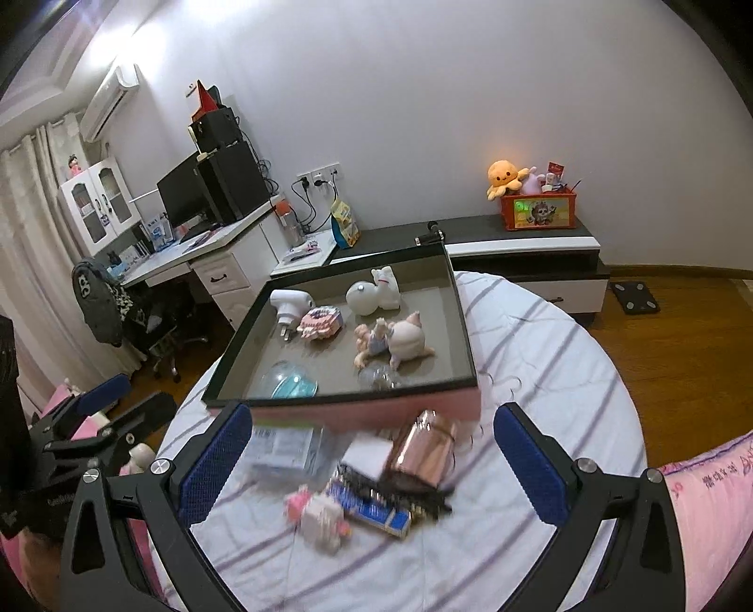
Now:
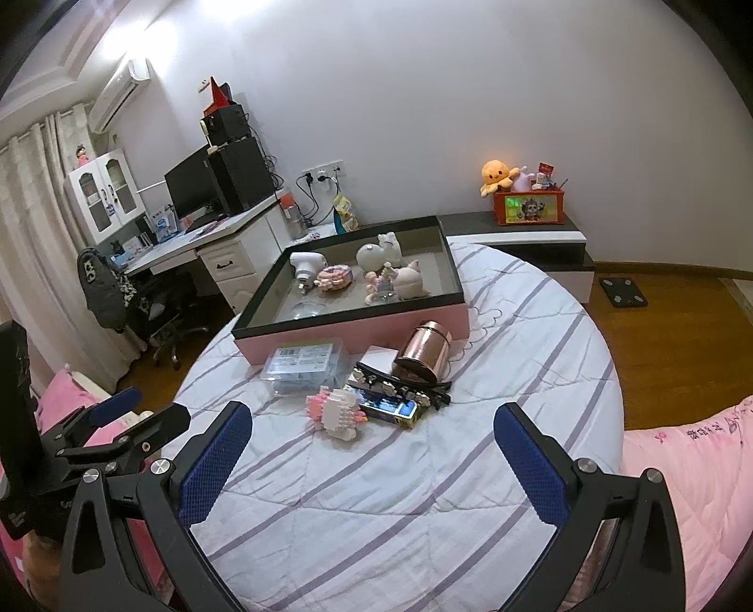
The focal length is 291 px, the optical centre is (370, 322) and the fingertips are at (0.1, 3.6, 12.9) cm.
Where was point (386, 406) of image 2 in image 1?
[375, 513]
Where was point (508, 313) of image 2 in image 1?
[529, 383]
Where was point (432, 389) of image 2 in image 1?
[429, 497]
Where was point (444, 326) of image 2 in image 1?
[447, 416]
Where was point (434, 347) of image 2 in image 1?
[434, 450]
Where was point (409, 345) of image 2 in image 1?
[404, 446]
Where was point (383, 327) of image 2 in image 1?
[374, 412]
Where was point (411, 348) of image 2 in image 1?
[406, 452]
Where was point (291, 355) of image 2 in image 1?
[266, 438]
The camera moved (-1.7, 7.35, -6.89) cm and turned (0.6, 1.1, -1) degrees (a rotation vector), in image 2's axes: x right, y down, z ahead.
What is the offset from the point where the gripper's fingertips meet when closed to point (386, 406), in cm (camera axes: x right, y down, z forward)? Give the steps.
Same point in image 1: (375, 513)
Lens distortion: too large to triangulate
Estimated depth ~ 25.1 cm
Right of the camera ~ 1.4 cm
Down from the camera ~ 7.4 cm
Offset = (right, down, depth) - fingertips = (1.4, 7.4, 25.1) - (0.1, 3.6, 12.9) = (1.3, 3.8, 12.2) cm
Between the fingers? no
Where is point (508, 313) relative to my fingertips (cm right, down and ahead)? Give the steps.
Same point in image 1: (529, 383)
Lens distortion: too large to triangulate
Estimated depth ~ 31.1 cm
Right of the camera ~ 16.0 cm
Down from the camera ~ -1.1 cm
Offset = (right, down, depth) - fingertips = (16.0, -1.1, 31.1) - (0.1, 3.6, 12.9) = (15.9, -4.7, 18.2) cm
Between the fingers? no
